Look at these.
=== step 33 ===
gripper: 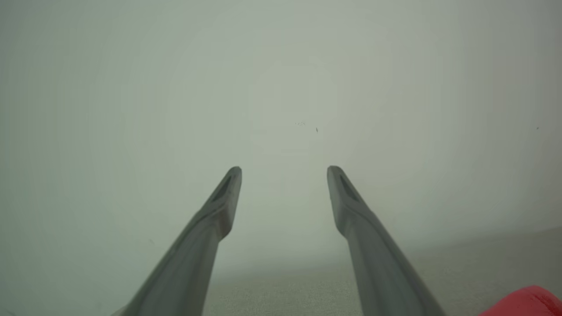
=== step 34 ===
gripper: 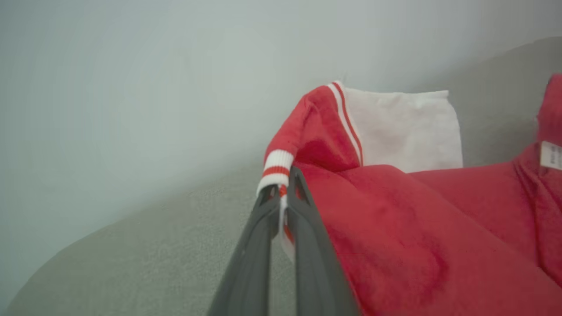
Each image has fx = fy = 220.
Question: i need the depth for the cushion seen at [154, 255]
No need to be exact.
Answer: Around 216 millimetres.

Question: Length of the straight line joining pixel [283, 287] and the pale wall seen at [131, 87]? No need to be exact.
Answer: That's roughly 368 millimetres.

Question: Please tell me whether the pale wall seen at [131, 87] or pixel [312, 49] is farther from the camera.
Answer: Pixel [312, 49] sits farther back.

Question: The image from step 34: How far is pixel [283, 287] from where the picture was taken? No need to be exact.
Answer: 166 millimetres or so.

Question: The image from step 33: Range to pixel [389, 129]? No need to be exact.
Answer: About 484 millimetres from the camera.

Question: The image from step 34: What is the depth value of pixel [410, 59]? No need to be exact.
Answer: 481 millimetres from the camera.

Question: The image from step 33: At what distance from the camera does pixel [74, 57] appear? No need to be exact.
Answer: Depth: 406 millimetres.

